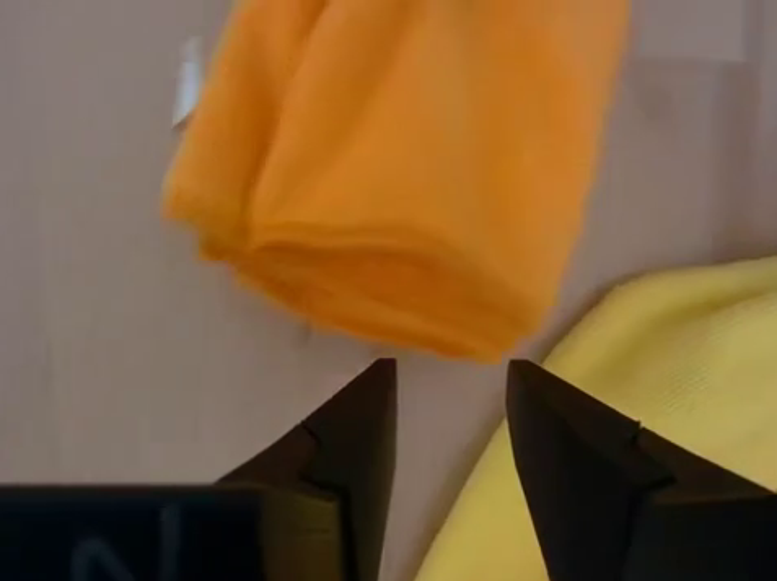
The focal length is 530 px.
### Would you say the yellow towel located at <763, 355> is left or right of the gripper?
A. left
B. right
B. right

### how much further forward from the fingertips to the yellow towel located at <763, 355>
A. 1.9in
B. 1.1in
A. 1.9in

